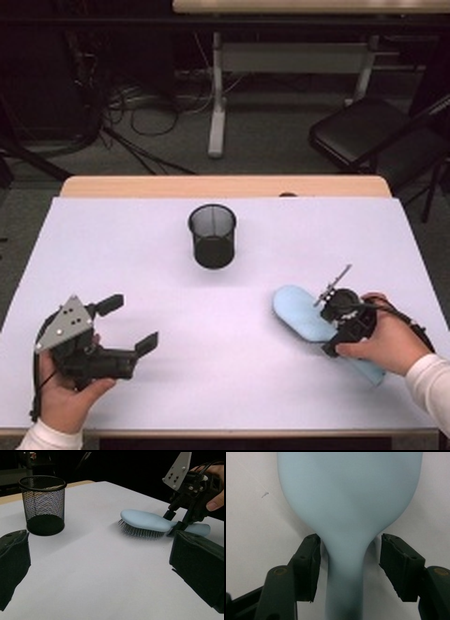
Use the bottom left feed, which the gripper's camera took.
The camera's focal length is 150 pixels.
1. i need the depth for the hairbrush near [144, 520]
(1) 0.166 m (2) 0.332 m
(2) 0.332 m
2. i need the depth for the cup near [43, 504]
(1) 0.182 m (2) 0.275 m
(2) 0.275 m
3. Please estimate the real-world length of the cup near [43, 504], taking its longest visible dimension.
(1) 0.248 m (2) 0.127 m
(2) 0.127 m
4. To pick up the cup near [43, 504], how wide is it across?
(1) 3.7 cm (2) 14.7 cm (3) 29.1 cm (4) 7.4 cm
(4) 7.4 cm
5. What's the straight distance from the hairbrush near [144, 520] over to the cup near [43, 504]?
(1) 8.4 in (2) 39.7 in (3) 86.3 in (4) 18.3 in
(1) 8.4 in
